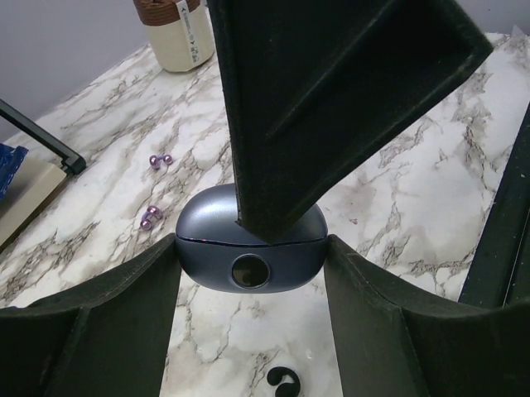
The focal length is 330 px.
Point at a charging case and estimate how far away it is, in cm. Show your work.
Position in the image: (207, 223)
Edges: (176, 224), (323, 262)
Apparent span = √((323 − 176)² + (262 − 224)²) = 152 px
Actual span ≈ 6.4 cm
Distance = focal length × actual span / apparent span = 330 × 6.4 / 152 = 13.9 cm
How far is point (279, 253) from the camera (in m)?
0.13
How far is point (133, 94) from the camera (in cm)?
57.7
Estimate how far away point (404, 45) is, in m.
0.08
